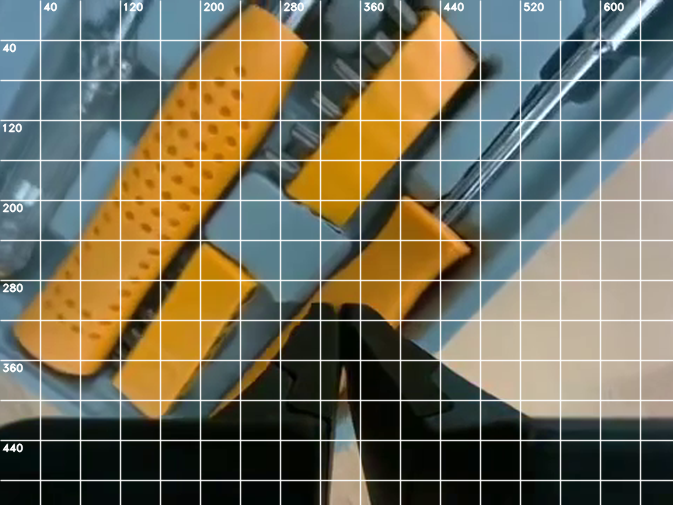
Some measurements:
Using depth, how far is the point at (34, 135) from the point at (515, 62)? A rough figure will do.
4 in
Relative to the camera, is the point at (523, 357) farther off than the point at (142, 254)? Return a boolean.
True
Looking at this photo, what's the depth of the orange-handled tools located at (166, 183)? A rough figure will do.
4 in
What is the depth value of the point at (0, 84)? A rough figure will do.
4 in
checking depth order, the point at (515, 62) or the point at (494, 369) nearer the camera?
The point at (515, 62)
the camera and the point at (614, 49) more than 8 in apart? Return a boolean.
False
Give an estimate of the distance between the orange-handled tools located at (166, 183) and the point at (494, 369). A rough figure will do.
4 in
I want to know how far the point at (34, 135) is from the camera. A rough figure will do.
4 in
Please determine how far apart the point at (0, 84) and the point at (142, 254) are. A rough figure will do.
2 in
